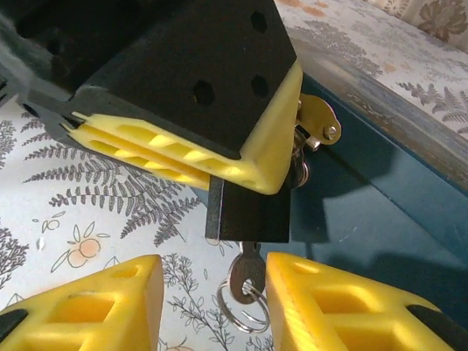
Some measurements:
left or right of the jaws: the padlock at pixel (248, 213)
right
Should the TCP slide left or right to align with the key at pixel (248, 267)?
right
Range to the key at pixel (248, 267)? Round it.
4 inches
